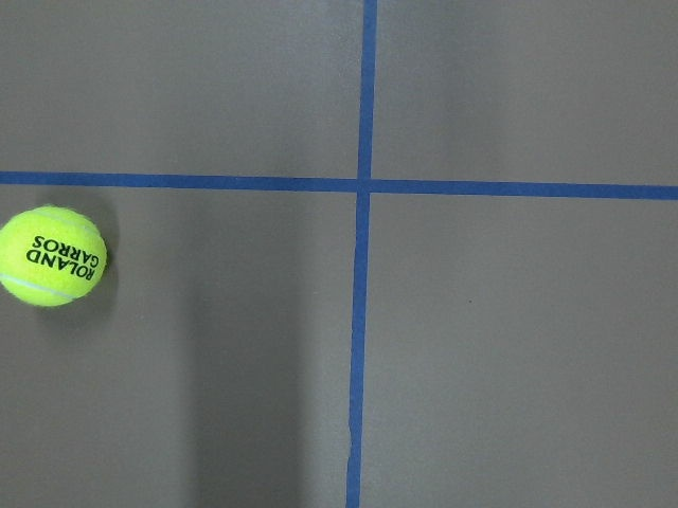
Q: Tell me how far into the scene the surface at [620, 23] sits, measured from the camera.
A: 0.359 meters
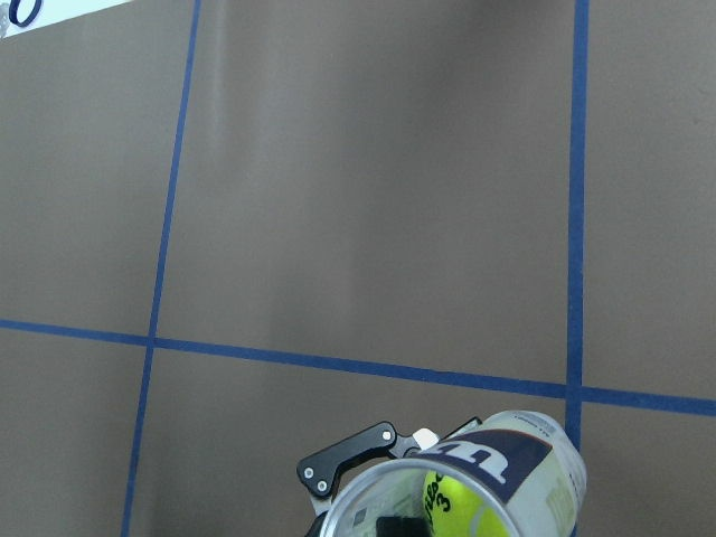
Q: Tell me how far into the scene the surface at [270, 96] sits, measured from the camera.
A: 0.514 meters
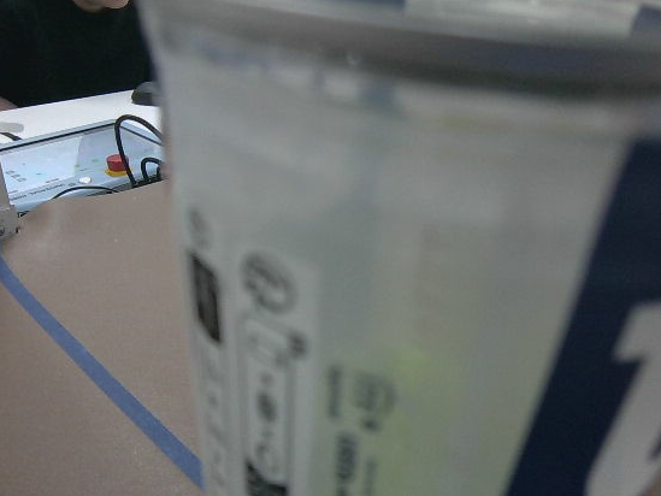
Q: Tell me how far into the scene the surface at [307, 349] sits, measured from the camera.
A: 0.168 meters
